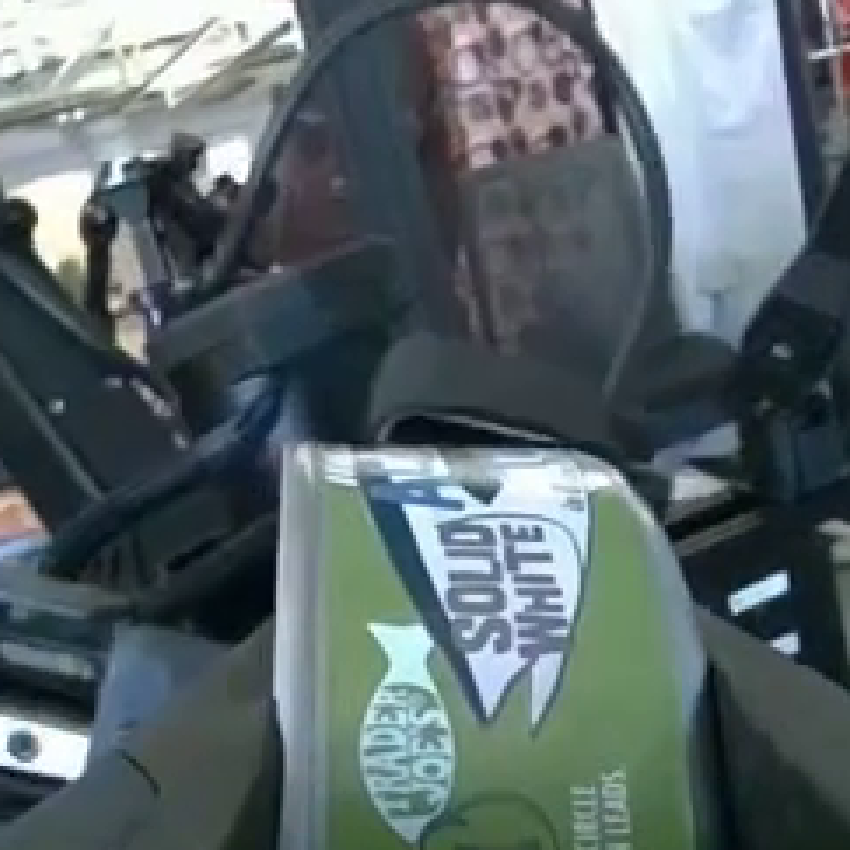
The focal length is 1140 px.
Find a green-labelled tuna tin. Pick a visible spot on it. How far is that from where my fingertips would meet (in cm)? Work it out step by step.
Where the fingertips would meet: at (486, 664), depth ~ 11.0 cm
Green-labelled tuna tin: at (487, 648), depth ~ 8.2 cm
Forward = object depth - fingertip depth = 8.2 - 11.0 = -2.8 cm
Right of the fingertips ~ -0.2 cm
Down from the fingertips ~ -0.6 cm
Distance = sqrt(forward**2 + right**2 + down**2) = sqrt((-2.8)**2 + (-0.2)**2 + (-0.6)**2) = 2.9 cm
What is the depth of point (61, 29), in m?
3.543
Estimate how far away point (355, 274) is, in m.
0.272
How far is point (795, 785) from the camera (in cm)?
7.1
